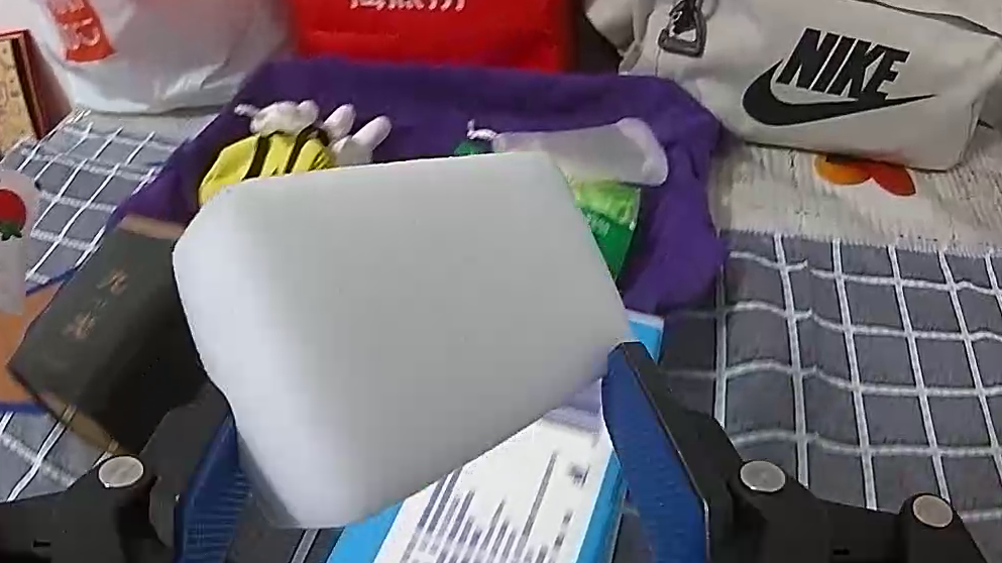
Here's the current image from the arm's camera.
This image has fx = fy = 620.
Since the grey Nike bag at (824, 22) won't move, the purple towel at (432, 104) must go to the right in the image to meet it.
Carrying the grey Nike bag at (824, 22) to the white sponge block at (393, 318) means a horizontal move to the left in the frame.
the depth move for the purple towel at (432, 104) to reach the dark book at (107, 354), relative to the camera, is closer
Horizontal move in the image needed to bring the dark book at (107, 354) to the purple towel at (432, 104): right.
